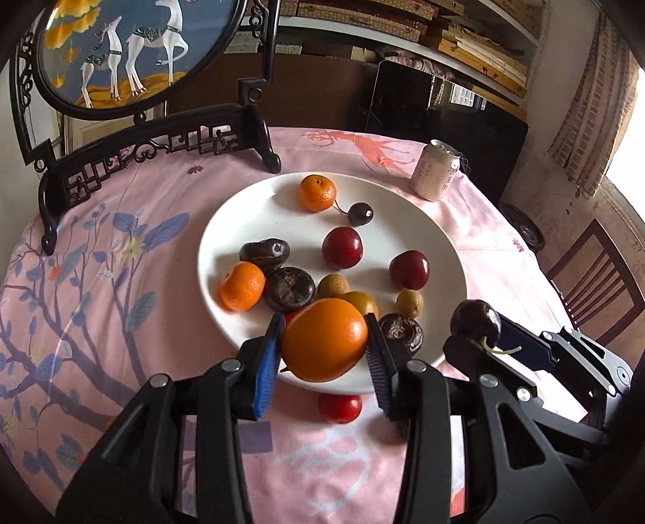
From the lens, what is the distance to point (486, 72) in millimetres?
755

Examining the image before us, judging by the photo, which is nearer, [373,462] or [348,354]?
[348,354]

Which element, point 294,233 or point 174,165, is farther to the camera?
point 174,165

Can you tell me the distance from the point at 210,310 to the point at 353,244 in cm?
13.3

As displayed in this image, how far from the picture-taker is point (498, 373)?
7.8cm

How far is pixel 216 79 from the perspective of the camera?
756 millimetres

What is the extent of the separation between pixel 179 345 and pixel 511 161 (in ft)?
5.557

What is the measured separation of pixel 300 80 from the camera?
821 mm

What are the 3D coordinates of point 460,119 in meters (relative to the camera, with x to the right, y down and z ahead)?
(0.669, -0.663, 0.935)

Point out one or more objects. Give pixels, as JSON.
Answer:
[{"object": "window", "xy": [629, 153]}]

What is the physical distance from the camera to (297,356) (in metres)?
0.098

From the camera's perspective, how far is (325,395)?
0.484ft

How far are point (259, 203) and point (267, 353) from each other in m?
0.207

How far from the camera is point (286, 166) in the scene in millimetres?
369

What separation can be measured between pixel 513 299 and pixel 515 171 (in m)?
1.339

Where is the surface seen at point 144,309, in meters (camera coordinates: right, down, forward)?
(-0.157, 0.048, 0.175)

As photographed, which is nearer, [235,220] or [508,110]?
[235,220]

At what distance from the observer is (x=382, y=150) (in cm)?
47.7
